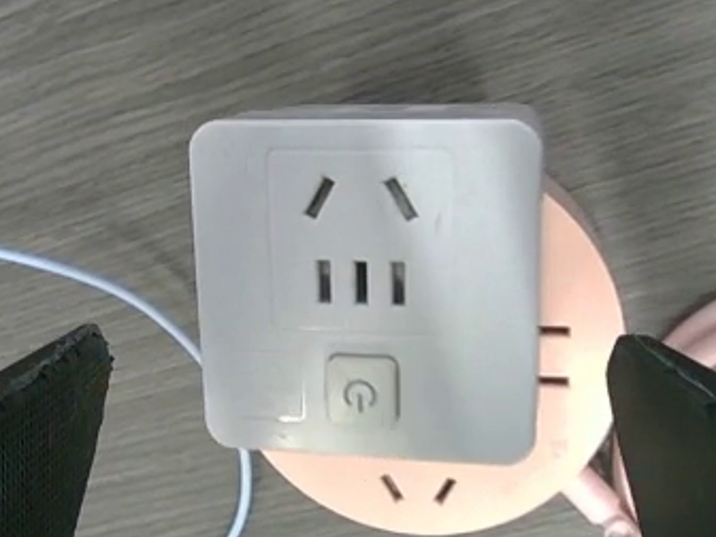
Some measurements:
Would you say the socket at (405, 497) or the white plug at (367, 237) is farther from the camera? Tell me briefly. I think the socket.
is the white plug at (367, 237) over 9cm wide nope
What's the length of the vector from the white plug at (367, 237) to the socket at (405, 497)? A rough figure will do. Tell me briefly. Approximately 10cm.
